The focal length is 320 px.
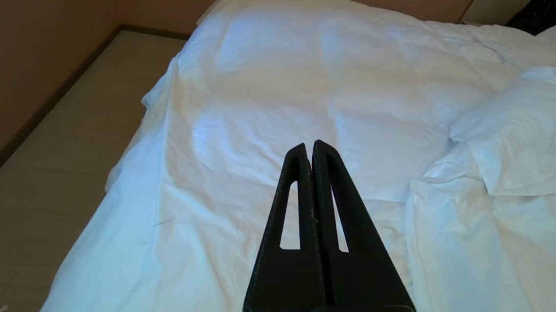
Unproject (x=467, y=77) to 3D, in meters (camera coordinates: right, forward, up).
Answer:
(0.674, 1.114, 0.279)

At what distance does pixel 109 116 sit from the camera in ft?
5.140

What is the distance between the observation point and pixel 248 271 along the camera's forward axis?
0.428m

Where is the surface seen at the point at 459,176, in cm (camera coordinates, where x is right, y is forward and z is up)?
(36.3, 62.1, -4.2)

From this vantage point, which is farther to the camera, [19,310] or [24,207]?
[24,207]

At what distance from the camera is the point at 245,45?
98.9cm

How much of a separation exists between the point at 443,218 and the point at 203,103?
53.3cm

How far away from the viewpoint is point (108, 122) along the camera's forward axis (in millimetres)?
1538

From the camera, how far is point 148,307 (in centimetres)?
38.3

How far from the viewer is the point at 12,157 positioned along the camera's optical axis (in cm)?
129.5

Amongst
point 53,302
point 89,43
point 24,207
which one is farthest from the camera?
point 89,43

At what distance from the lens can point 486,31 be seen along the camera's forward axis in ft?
5.271

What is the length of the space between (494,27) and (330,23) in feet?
3.333

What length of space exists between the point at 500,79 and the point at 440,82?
12.61 inches

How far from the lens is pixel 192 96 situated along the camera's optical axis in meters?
0.713

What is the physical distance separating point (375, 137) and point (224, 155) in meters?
0.370

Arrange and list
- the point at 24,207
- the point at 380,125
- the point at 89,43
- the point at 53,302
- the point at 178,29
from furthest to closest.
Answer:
the point at 178,29, the point at 89,43, the point at 24,207, the point at 380,125, the point at 53,302

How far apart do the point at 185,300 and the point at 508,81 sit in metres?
1.321

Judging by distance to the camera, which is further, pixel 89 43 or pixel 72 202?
pixel 89 43

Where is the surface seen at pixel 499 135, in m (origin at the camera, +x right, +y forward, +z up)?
(0.481, 0.673, 0.045)

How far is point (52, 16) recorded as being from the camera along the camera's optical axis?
5.012ft

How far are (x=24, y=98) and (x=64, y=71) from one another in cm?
32.4

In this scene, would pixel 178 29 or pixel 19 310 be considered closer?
pixel 19 310
